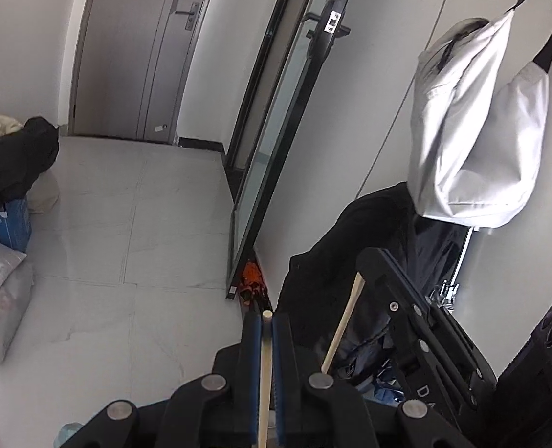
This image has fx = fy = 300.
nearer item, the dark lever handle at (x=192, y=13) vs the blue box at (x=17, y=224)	the blue box
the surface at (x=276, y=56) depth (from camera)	158 centimetres
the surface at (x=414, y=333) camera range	13 centimetres
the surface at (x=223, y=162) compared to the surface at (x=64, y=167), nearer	the surface at (x=64, y=167)
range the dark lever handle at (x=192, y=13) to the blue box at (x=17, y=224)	169 centimetres
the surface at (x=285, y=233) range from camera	105 centimetres
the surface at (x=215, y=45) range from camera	180 centimetres
